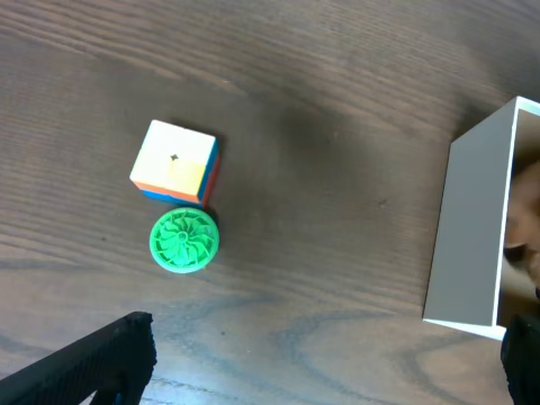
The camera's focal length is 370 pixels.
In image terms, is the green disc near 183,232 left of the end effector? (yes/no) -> Yes
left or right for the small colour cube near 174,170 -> left
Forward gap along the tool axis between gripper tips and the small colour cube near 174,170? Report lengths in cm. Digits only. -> 18.3
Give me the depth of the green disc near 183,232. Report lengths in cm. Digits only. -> 28.4
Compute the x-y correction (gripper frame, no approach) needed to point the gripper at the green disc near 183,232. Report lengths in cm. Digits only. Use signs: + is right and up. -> [-10.9, -7.4]
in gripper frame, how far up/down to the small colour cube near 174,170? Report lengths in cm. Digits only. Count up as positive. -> -2.5
